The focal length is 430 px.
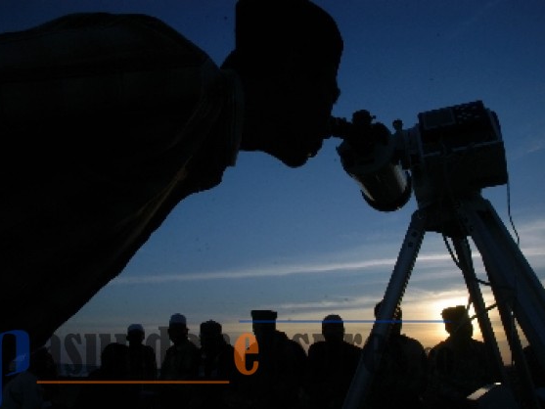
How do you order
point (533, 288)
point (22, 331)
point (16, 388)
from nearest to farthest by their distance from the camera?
point (22, 331), point (533, 288), point (16, 388)

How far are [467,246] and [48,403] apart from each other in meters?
7.17

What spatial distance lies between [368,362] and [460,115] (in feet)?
5.42

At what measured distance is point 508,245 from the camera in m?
2.52

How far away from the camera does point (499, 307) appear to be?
8.47ft

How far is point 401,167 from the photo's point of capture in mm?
3006

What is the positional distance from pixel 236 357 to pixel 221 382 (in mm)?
369

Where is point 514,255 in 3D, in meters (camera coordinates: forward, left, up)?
(2.46, -1.40, -0.30)

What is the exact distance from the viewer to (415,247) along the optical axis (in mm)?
2700

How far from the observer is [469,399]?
1.91m

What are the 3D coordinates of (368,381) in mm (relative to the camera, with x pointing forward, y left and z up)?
(2359, -528, -972)

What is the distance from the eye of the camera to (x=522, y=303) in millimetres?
2302

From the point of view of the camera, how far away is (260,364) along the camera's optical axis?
4.74 m

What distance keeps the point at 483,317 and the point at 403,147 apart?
141cm

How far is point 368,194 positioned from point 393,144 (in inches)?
18.9

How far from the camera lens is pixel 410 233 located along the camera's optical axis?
278 cm

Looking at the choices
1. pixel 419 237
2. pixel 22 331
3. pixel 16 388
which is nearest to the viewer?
pixel 22 331

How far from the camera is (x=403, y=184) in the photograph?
3.15 metres

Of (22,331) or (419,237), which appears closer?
(22,331)

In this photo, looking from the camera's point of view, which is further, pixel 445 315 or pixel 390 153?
pixel 445 315

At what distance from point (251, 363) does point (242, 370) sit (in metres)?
0.35

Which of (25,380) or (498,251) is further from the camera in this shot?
(25,380)

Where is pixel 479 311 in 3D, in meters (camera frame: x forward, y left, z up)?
(3.07, -1.50, -0.77)
